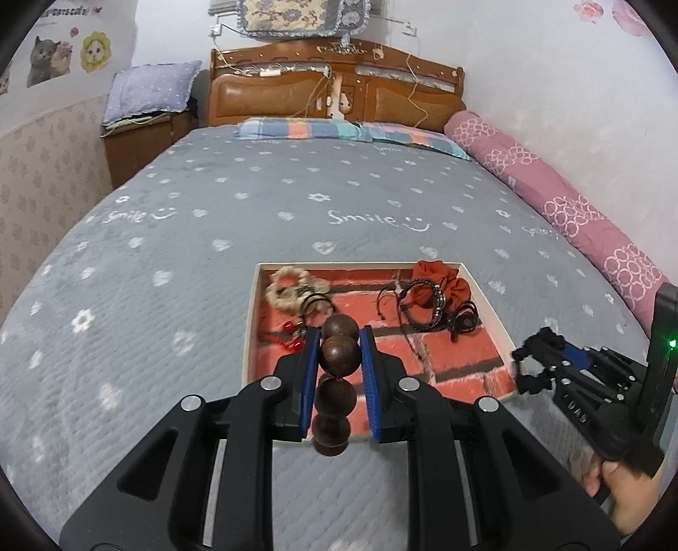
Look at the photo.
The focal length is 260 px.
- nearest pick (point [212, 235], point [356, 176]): Point [212, 235].
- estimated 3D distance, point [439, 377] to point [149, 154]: 178.8 cm.
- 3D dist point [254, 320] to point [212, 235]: 25.5 cm.
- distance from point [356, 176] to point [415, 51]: 146.0 cm.
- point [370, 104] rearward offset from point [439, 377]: 116.5 cm.
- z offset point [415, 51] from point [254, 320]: 102.4 cm.
